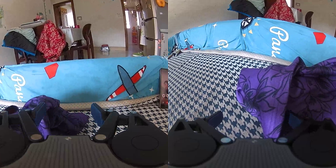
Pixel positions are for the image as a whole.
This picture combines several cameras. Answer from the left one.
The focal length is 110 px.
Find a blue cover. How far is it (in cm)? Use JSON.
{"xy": [82, 80], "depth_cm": 41.3}
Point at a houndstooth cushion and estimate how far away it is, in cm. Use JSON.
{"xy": [155, 117], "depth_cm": 26.9}
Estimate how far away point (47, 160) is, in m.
0.039
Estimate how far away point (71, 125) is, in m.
0.263
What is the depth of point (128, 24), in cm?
340.0
